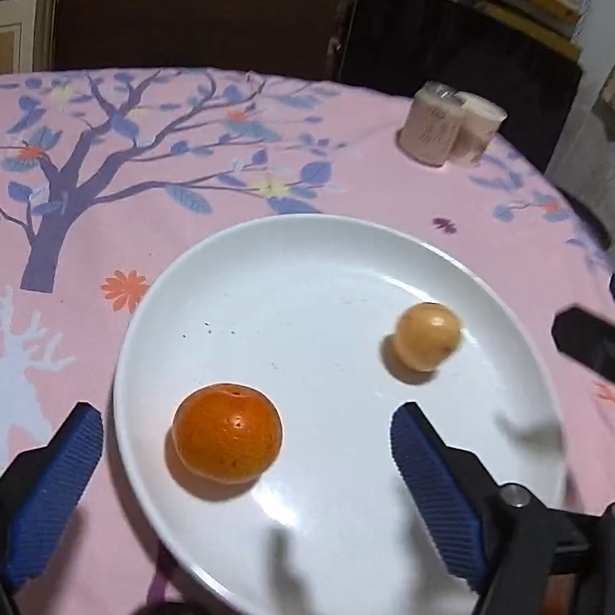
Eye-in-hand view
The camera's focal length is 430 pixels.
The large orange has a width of 0.05 m.
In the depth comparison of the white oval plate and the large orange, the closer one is the large orange.
